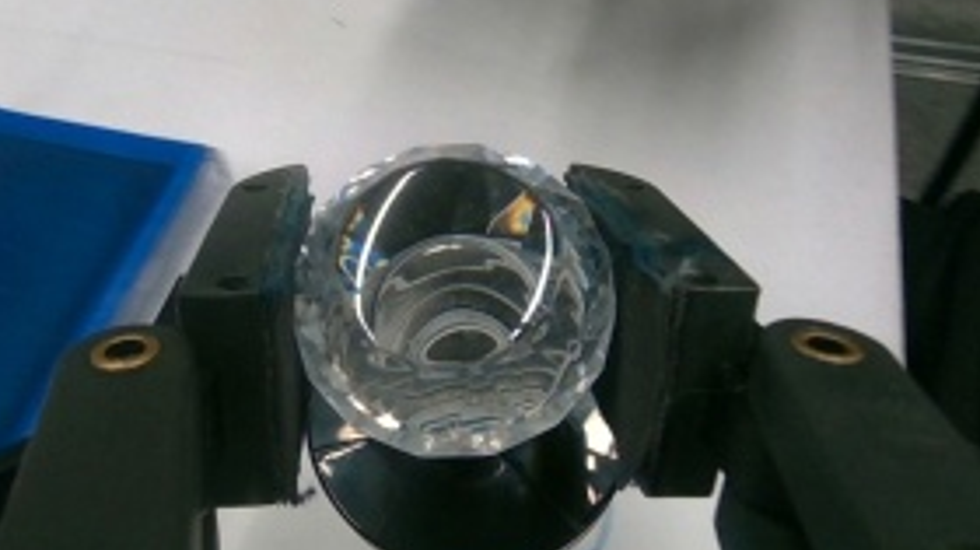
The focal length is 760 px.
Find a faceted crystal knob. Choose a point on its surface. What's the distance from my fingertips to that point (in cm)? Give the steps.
Where the fingertips would meet: pixel (433, 248), depth ~ 10.8 cm
Faceted crystal knob: pixel (453, 271), depth ~ 9.0 cm
Ahead = object depth - fingertip depth = 9.0 - 10.8 = -1.8 cm
Right of the fingertips ~ 0.2 cm
Down from the fingertips ~ 0.3 cm
Straight-line distance = sqrt(ahead**2 + right**2 + down**2) = sqrt((-1.8)**2 + 0.2**2 + 0.3**2) = 1.8 cm
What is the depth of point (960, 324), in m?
0.25
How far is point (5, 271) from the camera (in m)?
0.20
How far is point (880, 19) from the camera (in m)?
0.25
